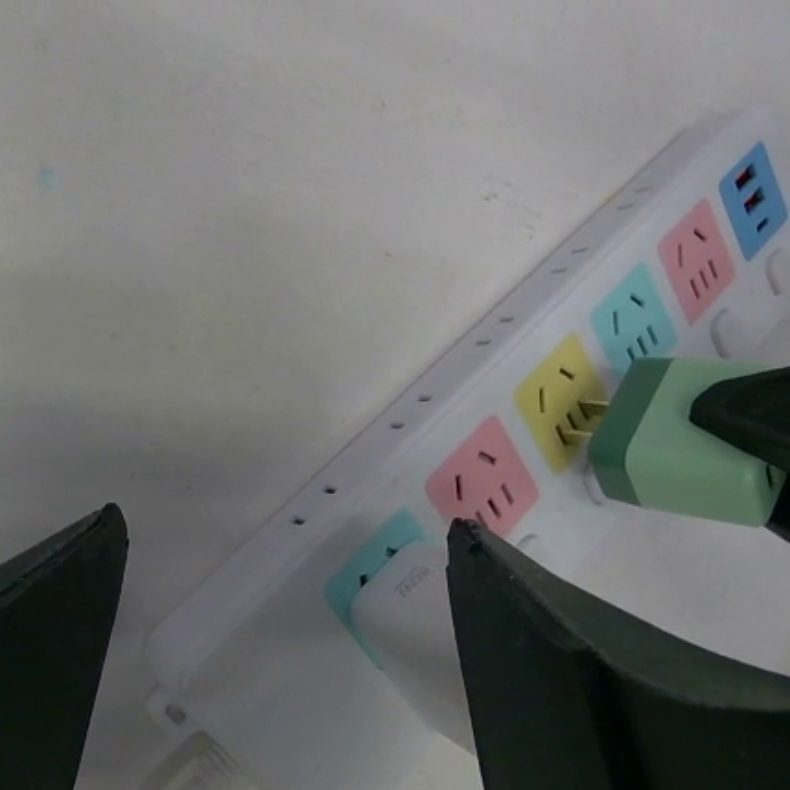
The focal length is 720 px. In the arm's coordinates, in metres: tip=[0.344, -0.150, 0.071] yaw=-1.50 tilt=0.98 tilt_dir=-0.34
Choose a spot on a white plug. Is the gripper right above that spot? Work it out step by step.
White plug: at (402, 617)
Going straight down, the gripper lands at: (182, 506)
Error right in the picture ≈ 0.038 m
Error up in the picture ≈ -0.025 m
Picture right, in the arm's axes = (cos(yaw), sin(yaw)) = (cos(-1.50), sin(-1.50)) = (0.071, -0.997)
Picture up, in the arm's axes = (-sin(yaw), cos(yaw)) = (0.997, 0.071)
Move = error right × picture right + error up × picture up = 0.038 × (0.071, -0.997) + (-0.025) × (0.997, 0.071) = (-0.022, -0.040) m
New position = tip + move = (0.344, -0.150) + (-0.022, -0.040) = (0.322, -0.190) m
Length of the move = √((-0.022)² + (-0.040)²) = 0.046 m
Lined up (within 0.02 m)? 0.046 ≥ 0.02, so no
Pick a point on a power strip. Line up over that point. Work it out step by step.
Power strip: at (689, 266)
Going straight down, the gripper lands at: (182, 506)
Error right in the picture ≈ 0.174 m
Error up in the picture ≈ 0.083 m
Picture right, in the arm's axes = (cos(yaw), sin(yaw)) = (cos(-1.50), sin(-1.50)) = (0.071, -0.997)
Picture up, in the arm's axes = (-sin(yaw), cos(yaw)) = (0.997, 0.071)
Move = error right × picture right + error up × picture up = 0.174 × (0.071, -0.997) + 0.083 × (0.997, 0.071) = (0.095, -0.168) m
New position = tip + move = (0.344, -0.150) + (0.095, -0.168) = (0.439, -0.318) m
Length of the move = √(0.095² + (-0.168)²) = 0.193 m
Lined up before moving (within 0.02 m)? 0.193 ≥ 0.02, so no
